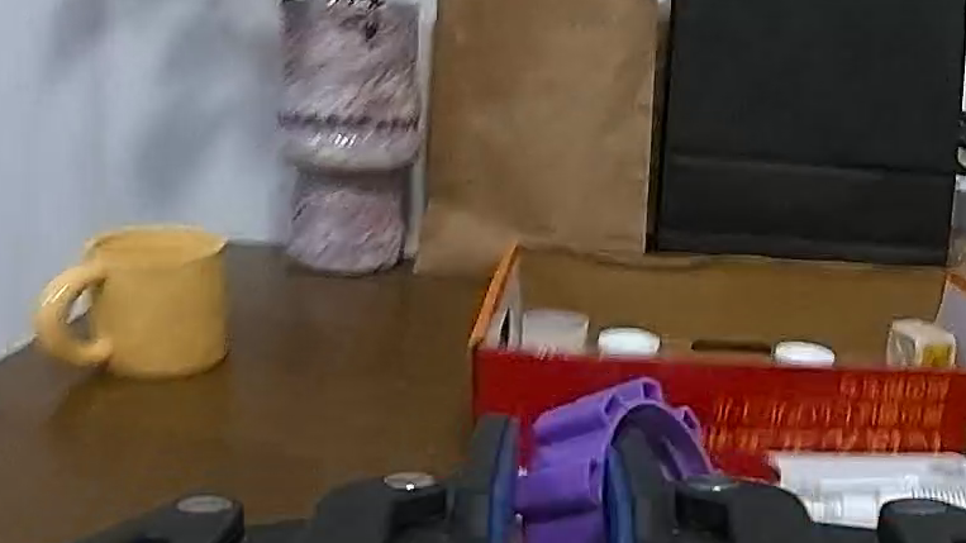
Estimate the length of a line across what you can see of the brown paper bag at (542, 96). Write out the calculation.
Physical size ≈ 20.7 cm
Edge pixels: (429, 88), (653, 104)
Size in the image = √((653 - 429)² + (104 - 88)²) = 225 px
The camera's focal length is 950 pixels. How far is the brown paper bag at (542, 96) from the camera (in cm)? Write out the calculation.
Depth = focal length · physical size / size in the image = 950 · 20.7 / 225 = 87.4 cm
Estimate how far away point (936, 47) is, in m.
0.746
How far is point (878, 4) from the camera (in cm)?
74.7
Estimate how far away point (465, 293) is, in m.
0.788
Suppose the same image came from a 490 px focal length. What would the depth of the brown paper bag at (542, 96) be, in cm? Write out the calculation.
Depth = focal length · physical size / size in the image = 490 · 20.7 / 225 = 45.1 cm
